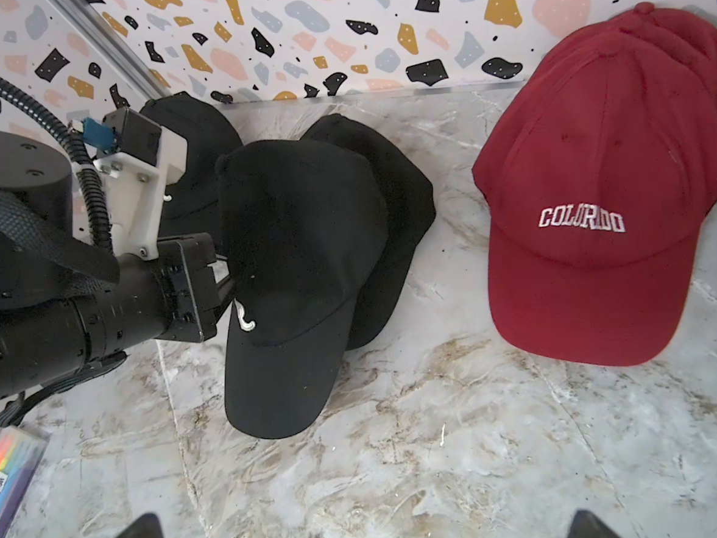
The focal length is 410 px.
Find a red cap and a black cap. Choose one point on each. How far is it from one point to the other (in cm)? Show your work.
Red cap: at (600, 170), depth: about 31.8 cm
Black cap: at (304, 213), depth: about 34.6 cm
Gap across the image: about 23.7 cm
Depth gap = 34.6 - 31.8 = 2.8 cm
Distance = sqrt(gap across the image^2 + depth gap^2) = sqrt(23.7^2 + 2.8^2) = 23.9 cm
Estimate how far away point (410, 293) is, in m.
0.44
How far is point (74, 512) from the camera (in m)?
0.51
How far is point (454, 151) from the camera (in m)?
0.50
